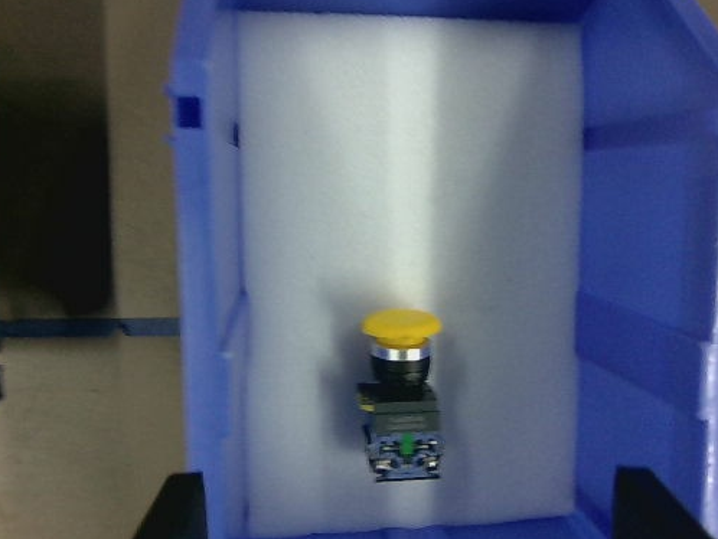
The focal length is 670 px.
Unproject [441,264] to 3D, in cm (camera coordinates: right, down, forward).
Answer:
(4.2, -0.3, 34.2)

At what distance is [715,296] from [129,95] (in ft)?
0.94

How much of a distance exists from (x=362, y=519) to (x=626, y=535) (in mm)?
233

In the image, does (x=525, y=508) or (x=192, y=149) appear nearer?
(x=192, y=149)

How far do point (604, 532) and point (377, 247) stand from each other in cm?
18.3

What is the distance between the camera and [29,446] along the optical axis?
365 mm

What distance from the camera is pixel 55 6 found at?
335mm

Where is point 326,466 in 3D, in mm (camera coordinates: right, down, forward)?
(-17, 101, 349)

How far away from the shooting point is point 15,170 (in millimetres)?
343

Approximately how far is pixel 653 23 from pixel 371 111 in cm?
13.0

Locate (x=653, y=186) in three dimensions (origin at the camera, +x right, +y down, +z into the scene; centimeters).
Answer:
(12.5, -3.5, 28.4)

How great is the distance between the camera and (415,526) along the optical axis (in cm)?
35.8

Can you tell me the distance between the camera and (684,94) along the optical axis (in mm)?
259

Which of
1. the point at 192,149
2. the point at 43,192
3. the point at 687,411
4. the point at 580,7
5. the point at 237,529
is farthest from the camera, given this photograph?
the point at 43,192

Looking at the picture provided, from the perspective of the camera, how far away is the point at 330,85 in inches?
12.76

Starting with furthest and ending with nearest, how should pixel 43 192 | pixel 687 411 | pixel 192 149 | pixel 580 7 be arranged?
pixel 43 192, pixel 580 7, pixel 687 411, pixel 192 149

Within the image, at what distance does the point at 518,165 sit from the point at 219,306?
0.18 meters

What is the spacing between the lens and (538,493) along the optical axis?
1.190 feet

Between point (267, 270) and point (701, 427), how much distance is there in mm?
201

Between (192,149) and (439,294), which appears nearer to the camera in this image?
(192,149)

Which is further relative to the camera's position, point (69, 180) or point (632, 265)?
point (69, 180)

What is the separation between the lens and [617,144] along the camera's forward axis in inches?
12.13

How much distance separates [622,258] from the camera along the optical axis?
31.0cm
